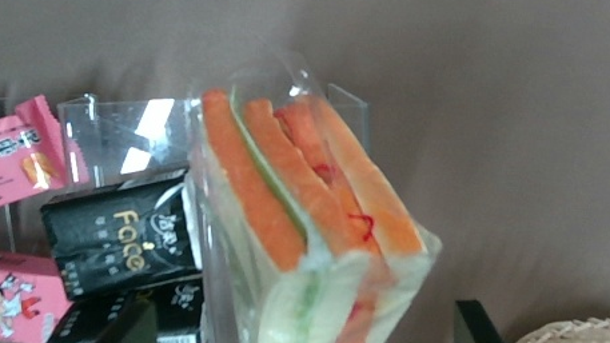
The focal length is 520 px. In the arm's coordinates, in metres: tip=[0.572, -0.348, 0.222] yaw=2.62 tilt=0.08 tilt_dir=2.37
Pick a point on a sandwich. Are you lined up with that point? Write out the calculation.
Sandwich: pixel (305, 250)
Spot straight below the gripper: (309, 306)
Offset right in the picture ≈ -0.001 m
Offset up in the picture ≈ 0.026 m
Picture right, in the arm's axes = (cos(yaw), sin(yaw)) = (cos(2.62), sin(2.62)) = (-0.867, 0.498)
Picture up, in the arm's axes = (-sin(yaw), cos(yaw)) = (-0.498, -0.867)
Move = offset right × picture right + offset up × picture up = -0.001 × (-0.867, 0.498) + 0.026 × (-0.498, -0.867) = (-0.012, -0.023) m
New position = tip + move = (0.572, -0.348) + (-0.012, -0.023) = (0.560, -0.371) m
Distance to move = √((-0.012)² + (-0.023)²) = 0.026 m
Lined up (within 0.02 m)? 0.026 ≥ 0.02, so no
